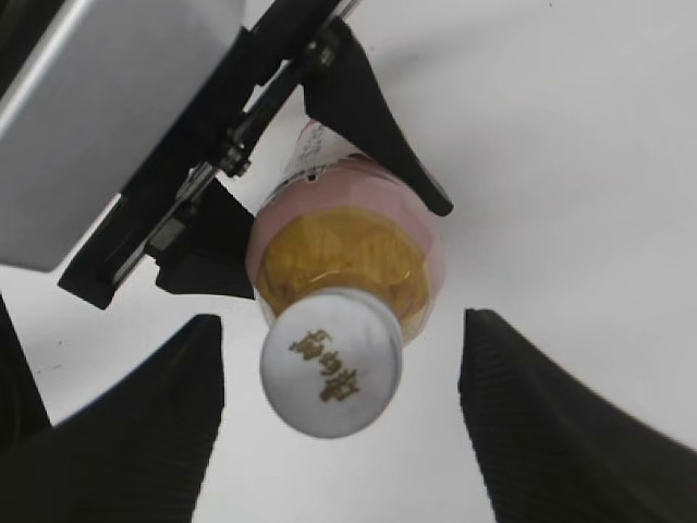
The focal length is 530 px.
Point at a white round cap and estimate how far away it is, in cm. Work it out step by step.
Pixel: (332, 349)
Edges: (331, 289), (331, 437)
Size in pixels = 437 - 289 = 148 px
Real size ≈ 3.2 cm
Distance from the camera = focal length × real size / size in pixels = 530 × 3.2 / 148 = 11.5 cm
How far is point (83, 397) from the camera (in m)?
0.332
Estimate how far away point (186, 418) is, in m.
0.094
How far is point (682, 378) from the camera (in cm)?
35.3
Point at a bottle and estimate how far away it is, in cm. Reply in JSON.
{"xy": [344, 255], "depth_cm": 15.0}
